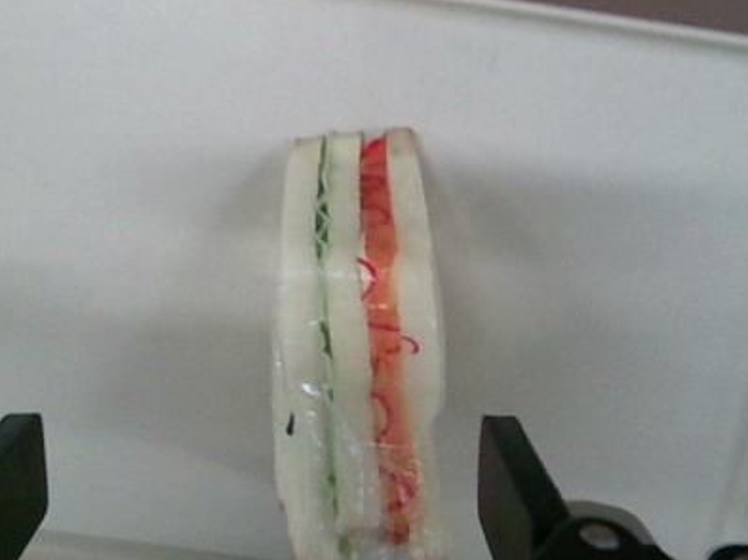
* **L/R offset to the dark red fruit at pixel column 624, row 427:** Not in this picture
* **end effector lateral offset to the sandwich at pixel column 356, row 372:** Right: 0.9 in
